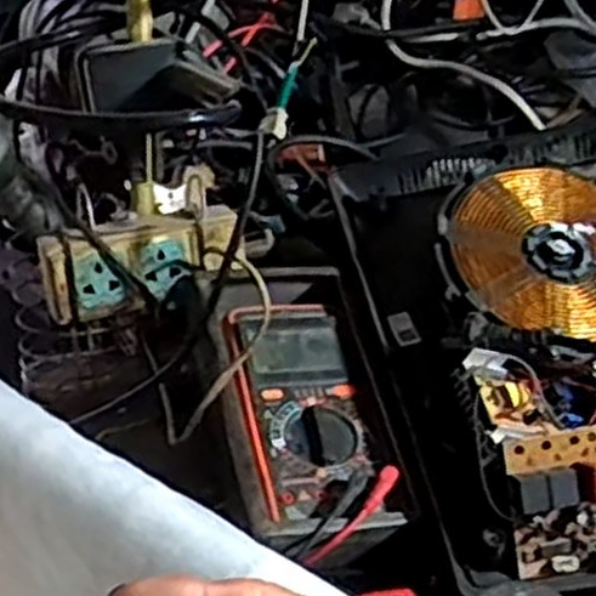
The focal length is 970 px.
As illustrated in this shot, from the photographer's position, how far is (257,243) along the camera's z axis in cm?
69.2

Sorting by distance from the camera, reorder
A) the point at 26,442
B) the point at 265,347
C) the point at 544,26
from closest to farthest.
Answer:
the point at 26,442 → the point at 265,347 → the point at 544,26

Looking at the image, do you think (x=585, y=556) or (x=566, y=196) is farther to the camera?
(x=566, y=196)

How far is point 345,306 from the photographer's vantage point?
2.125 ft

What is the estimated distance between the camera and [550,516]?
20.20 inches

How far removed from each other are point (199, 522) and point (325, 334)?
0.261 meters

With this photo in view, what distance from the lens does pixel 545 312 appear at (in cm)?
62.3

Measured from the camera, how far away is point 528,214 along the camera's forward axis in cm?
67.0

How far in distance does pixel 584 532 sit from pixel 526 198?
0.249 m

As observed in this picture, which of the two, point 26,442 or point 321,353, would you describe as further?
point 321,353

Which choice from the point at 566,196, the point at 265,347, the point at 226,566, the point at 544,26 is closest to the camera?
the point at 226,566

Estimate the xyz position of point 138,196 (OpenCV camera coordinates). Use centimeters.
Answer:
(-10.8, -6.8, 66.5)

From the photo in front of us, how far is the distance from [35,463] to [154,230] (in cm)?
25.1

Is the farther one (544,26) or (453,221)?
(544,26)

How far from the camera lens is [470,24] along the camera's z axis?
94.8 cm

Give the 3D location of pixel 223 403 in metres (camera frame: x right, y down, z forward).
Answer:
(-0.043, 0.062, 0.563)

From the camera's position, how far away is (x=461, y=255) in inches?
24.79

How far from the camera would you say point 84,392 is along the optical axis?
2.242 feet

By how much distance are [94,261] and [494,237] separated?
260 mm

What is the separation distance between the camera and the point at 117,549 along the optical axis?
0.388m

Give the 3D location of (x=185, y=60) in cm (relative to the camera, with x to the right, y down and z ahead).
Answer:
(-7.1, -14.8, 62.2)

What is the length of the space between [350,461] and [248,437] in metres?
0.062

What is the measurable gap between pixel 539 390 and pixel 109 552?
275 mm
